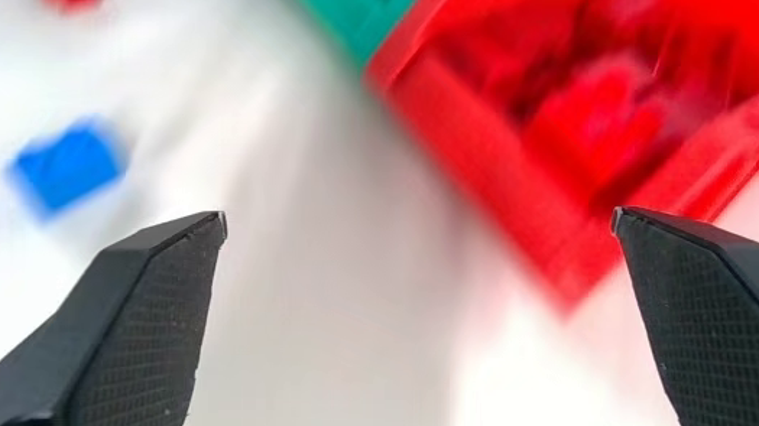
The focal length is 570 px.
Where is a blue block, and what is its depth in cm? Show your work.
Position in the image: (61, 171)
Edge pixels: (52, 140), (83, 196)
Span in pixels = sqrt((83 - 52)**2 + (196 - 140)**2) = 64 px
Real span ~ 2.2 cm
Depth = focal length * real span / span in pixels = 570 * 2.2 / 64 = 19.6 cm
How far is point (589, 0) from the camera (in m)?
0.258
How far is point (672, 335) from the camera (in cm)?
8.5
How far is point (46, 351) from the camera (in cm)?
6.1
